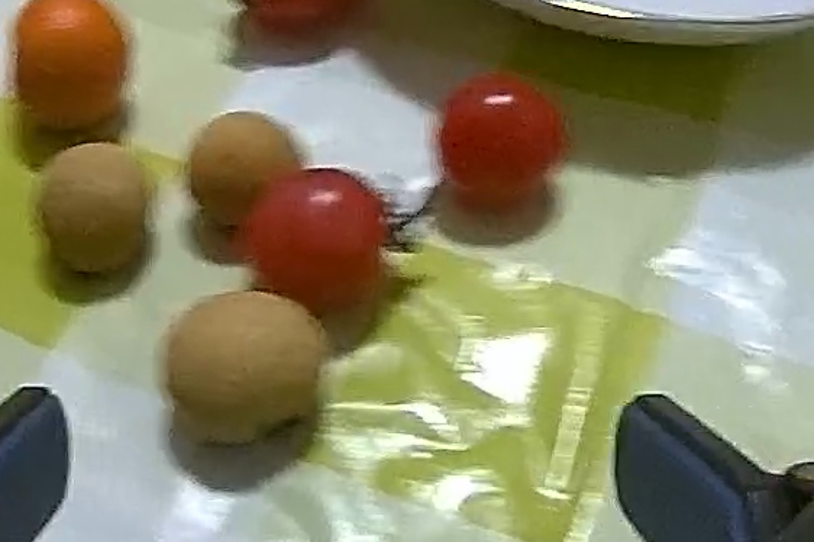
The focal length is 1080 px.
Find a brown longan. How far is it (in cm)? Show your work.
Position in the image: (244, 364)
Endpoints: (161, 369), (325, 369)
Apparent span = 325 − 161 = 164 px
Physical span ≈ 3.0 cm
Distance from the camera = focal length × physical span / apparent span = 1080 × 3.0 / 164 = 19.8 cm
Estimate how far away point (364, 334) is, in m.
0.218
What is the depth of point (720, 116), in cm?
25.4
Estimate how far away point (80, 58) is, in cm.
24.5
